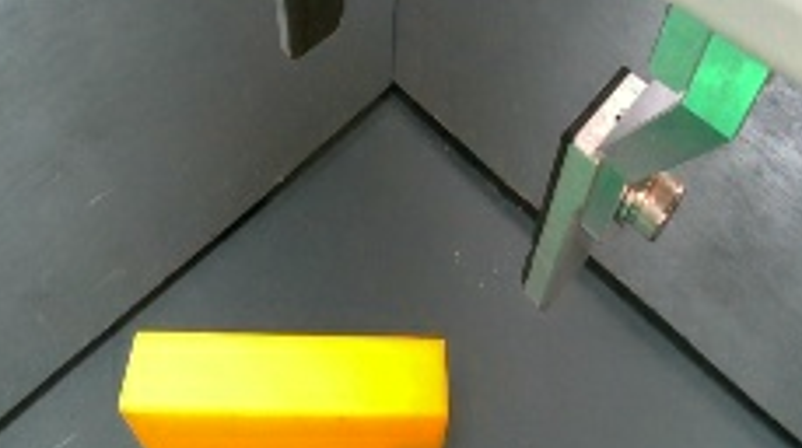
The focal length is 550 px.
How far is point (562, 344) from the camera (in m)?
0.320
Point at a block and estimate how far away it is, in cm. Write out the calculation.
Position in the image: (183, 397)
Endpoints: (120, 399), (446, 399)
Apparent size = 446 - 120 = 326 px
Actual size ≈ 14.9 cm
Distance from the camera = focal length · actual size / apparent size = 550 · 14.9 / 326 = 25.1 cm
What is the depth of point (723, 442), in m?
0.292
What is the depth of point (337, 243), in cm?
35.2
